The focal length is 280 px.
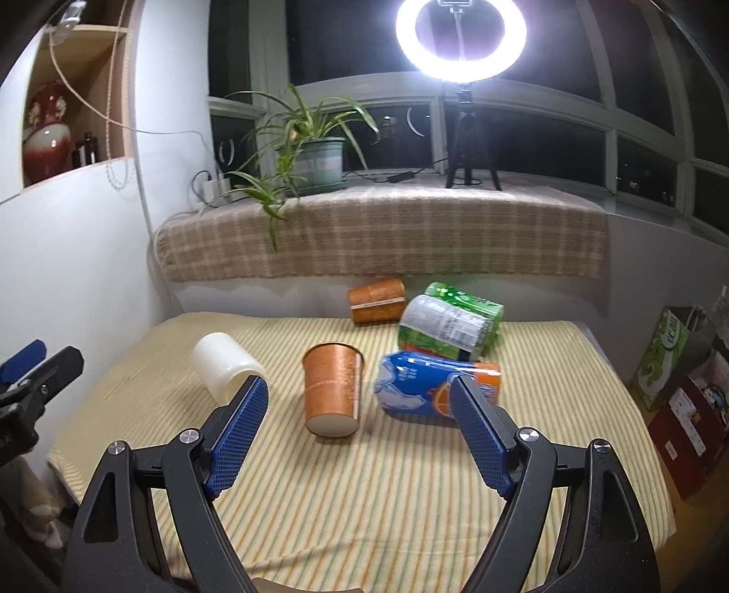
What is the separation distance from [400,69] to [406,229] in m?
0.93

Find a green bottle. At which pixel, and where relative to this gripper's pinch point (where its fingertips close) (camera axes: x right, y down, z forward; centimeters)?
(449, 321), offset (10.0, -1.6, 17.4)

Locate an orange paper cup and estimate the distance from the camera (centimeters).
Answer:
[332,386], 25.7 centimeters

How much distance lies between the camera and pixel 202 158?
25.39 inches

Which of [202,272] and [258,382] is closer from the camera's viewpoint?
[258,382]

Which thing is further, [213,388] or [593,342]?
[593,342]

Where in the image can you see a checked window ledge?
[387, 237]

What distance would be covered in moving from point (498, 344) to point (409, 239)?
0.21 meters

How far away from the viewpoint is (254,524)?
17.6cm

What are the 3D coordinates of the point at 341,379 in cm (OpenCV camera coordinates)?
(-1.7, 7.4, 26.5)

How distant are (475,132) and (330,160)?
0.29 m

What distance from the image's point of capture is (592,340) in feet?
1.08

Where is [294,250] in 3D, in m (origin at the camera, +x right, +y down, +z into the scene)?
(-0.111, -0.091, 0.474)

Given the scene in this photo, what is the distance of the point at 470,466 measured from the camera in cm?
21.5

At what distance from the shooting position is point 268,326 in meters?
0.47

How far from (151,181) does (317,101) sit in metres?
0.78

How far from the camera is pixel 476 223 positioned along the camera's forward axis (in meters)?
0.39

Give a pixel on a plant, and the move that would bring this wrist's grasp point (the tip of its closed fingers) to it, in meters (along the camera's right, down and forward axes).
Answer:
[315, 154], offset (-0.088, -0.331, 0.370)

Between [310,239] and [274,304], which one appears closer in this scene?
[310,239]

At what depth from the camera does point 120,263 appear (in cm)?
43.7

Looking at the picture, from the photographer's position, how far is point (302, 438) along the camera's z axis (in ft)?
0.87
